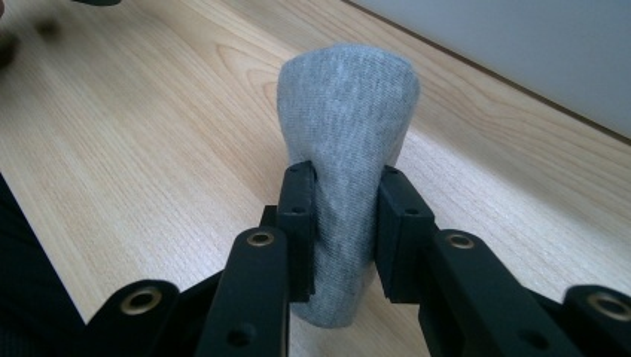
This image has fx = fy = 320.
Which one is closer up, the surface at (322, 201) or the surface at (584, 51)? Answer in a sentence.

The surface at (322, 201) sits closer.

Give the depth of the surface at (575, 30) relative to the camera. Tell me briefly.

About 11.1cm.

In this image, which is closer: the rolled grey sock at pixel (346, 149) or the surface at (585, 283)? Tell me briefly.

The rolled grey sock at pixel (346, 149), I think.

Order the surface at (104, 275) and the surface at (173, 119) by distance to the camera: which is closest? Tell me briefly.

The surface at (104, 275), I think.

Find the distance between the surface at (381, 124) and the camera. Tell me briefly.

Roughly 8.0cm.

